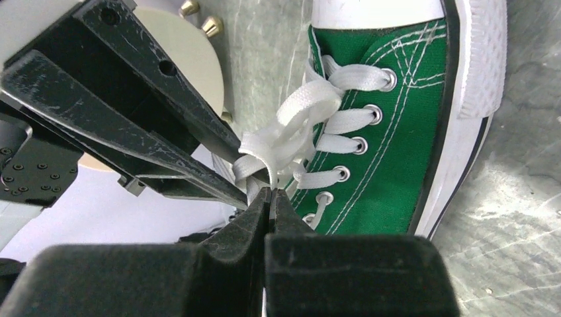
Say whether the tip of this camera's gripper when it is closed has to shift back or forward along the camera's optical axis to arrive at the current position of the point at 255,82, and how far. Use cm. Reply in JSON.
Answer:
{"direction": "forward", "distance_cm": 20.0}

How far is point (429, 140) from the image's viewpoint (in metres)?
0.119

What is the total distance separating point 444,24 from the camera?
97 millimetres

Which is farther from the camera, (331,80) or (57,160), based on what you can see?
(57,160)

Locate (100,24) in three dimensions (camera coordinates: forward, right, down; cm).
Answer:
(13.3, -8.6, -6.2)

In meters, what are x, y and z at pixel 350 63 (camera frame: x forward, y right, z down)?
(0.127, 0.029, -0.042)

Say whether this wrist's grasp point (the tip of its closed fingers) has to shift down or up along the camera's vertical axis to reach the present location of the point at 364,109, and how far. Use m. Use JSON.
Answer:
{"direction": "up", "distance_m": 0.040}

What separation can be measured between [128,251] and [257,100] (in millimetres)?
338

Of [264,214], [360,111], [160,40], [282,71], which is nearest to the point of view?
[264,214]

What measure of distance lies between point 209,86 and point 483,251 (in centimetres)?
37.9

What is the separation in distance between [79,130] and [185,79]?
0.180 feet

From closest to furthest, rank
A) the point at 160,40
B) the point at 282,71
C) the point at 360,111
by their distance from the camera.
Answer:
the point at 360,111 < the point at 282,71 < the point at 160,40

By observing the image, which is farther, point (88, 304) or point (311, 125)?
point (311, 125)

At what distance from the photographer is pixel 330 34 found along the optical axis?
5.18 inches

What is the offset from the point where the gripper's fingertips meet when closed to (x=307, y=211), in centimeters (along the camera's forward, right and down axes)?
(1.2, 1.8, 1.2)

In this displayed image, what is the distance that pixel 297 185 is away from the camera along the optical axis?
0.152 m

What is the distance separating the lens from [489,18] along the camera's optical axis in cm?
9.5

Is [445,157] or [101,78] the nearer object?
[445,157]

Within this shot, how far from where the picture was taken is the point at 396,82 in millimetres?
115

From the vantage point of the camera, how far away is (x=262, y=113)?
1.170 ft

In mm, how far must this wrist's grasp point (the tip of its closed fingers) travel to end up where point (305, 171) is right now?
20

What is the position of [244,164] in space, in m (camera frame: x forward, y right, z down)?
(0.146, -0.021, 0.004)

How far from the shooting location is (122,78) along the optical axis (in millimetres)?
155

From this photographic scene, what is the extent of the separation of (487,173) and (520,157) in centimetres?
1.6

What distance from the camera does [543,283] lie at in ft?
0.396

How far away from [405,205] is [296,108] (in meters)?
0.071

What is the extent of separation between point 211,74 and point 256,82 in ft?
0.329
